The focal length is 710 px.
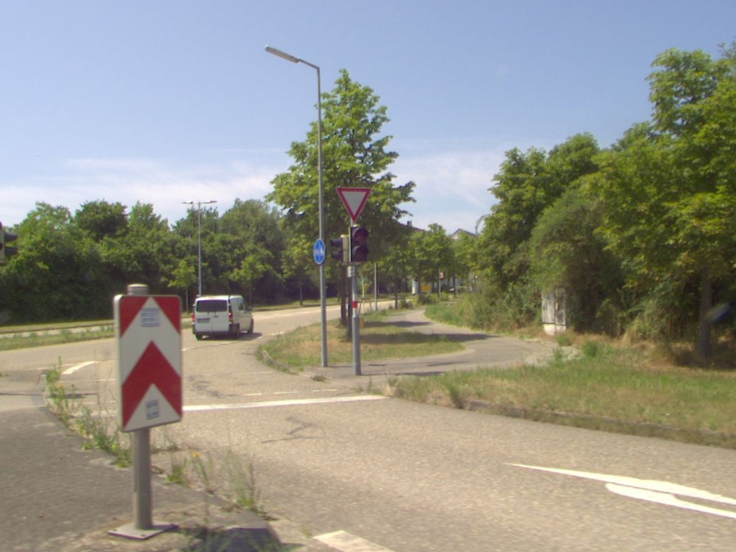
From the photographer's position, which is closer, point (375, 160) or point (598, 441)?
point (598, 441)

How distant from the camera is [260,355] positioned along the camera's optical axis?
73.1 ft

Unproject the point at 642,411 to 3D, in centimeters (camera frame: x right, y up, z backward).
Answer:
(345, -165, -914)

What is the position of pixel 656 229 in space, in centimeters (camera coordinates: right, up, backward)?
(630, 97, -1612)

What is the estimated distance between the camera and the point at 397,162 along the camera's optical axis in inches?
984

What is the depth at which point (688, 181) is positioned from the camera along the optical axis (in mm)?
15356

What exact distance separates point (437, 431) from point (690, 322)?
1226 centimetres

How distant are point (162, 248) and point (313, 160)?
50545 millimetres

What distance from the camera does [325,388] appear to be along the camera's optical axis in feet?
44.8

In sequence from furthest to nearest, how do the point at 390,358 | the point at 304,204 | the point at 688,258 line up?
the point at 304,204 → the point at 390,358 → the point at 688,258

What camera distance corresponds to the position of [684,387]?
449 inches

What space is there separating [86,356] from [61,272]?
144 ft

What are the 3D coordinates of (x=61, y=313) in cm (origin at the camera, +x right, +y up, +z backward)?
(-2673, -309, -6062)

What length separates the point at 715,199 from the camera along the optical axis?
1430 centimetres

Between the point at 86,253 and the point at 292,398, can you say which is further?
the point at 86,253

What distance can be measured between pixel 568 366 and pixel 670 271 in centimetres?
278

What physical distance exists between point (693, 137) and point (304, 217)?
46.7 ft

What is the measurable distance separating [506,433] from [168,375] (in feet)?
17.5

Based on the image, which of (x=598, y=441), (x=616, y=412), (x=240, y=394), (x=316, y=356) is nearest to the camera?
(x=598, y=441)

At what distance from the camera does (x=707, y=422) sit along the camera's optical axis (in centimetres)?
841

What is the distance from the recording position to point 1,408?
413 inches

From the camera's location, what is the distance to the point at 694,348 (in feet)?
53.1

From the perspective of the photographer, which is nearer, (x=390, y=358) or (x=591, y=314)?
(x=390, y=358)
